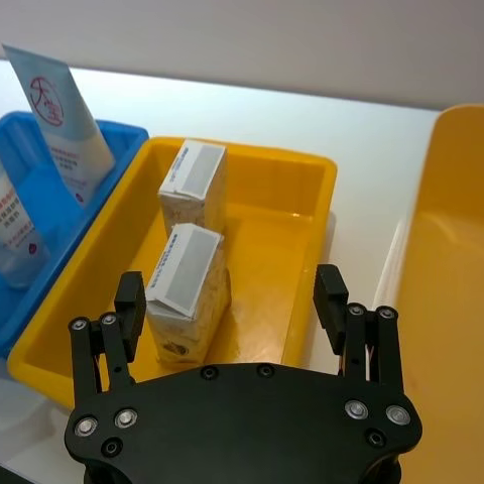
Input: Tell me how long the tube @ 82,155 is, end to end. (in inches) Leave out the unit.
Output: 4.7
